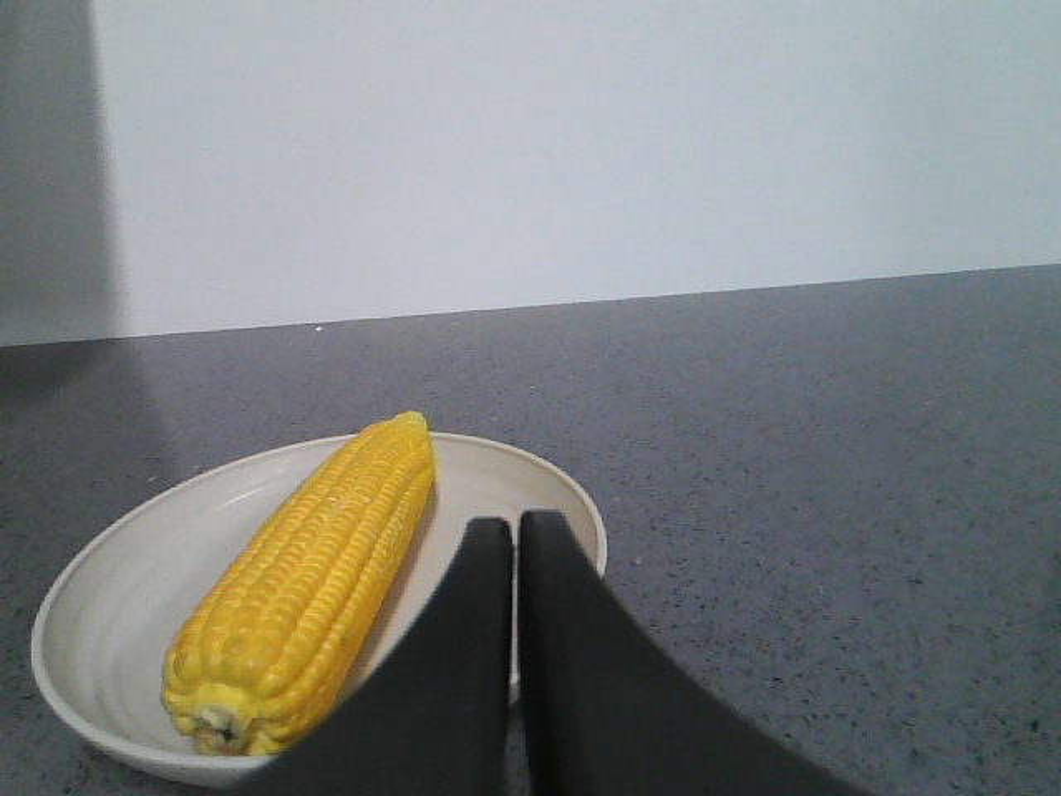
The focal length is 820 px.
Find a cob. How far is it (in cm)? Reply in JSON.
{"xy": [256, 667], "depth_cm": 22.2}
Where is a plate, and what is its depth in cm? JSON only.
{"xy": [120, 601], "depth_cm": 28.8}
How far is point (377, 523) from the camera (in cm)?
29.1
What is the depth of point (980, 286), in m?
0.646
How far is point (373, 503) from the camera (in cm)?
29.8
